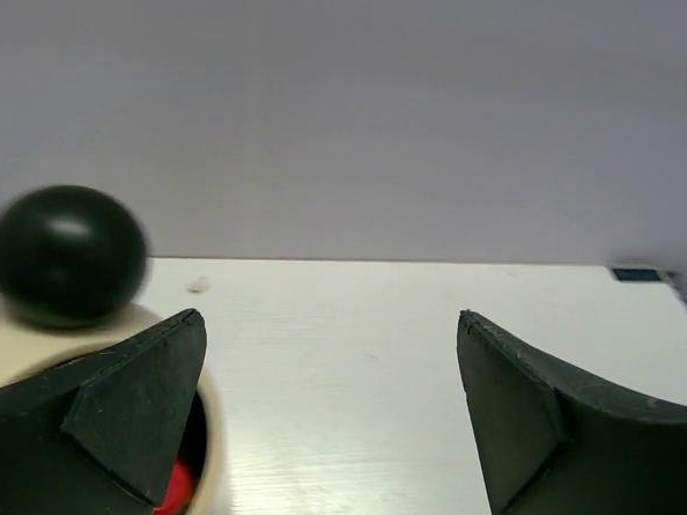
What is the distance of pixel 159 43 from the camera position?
43.5 centimetres

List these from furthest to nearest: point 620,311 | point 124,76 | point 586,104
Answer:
1. point 620,311
2. point 586,104
3. point 124,76

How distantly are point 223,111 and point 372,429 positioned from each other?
1.353 ft

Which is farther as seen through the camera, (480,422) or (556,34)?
(556,34)

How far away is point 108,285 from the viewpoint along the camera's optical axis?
8.45 inches

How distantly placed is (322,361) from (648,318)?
1.857 ft

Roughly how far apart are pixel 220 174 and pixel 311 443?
34.5 centimetres

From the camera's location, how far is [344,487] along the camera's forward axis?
50.9 centimetres

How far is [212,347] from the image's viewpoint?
590mm

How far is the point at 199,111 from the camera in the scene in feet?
1.624

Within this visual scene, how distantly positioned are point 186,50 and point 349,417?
44.7 cm

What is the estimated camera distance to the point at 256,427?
0.535 metres

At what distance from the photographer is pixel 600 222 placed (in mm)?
725

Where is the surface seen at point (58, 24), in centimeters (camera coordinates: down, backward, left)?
(-21.0, -41.2, 25.8)

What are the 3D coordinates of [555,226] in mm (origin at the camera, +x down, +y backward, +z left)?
(-49, -718, -337)

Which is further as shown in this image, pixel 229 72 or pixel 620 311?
pixel 620 311

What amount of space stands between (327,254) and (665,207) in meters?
0.543

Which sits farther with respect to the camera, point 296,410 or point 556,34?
point 296,410

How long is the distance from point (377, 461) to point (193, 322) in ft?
1.506

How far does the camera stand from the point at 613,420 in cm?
6.0

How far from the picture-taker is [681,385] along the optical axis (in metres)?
0.678

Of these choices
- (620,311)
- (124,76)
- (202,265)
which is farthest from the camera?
(620,311)

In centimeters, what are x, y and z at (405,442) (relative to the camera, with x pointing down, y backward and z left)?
(22.8, -55.3, -7.6)
